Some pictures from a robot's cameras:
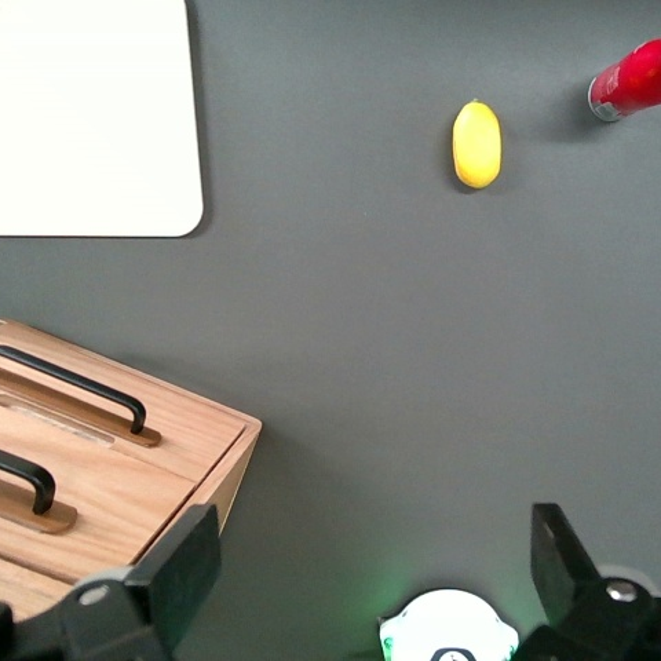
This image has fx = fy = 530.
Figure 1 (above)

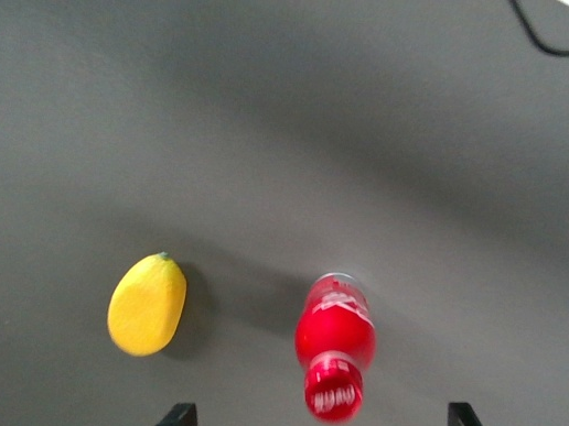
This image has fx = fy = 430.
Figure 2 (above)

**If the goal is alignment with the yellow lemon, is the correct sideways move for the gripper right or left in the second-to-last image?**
Right.

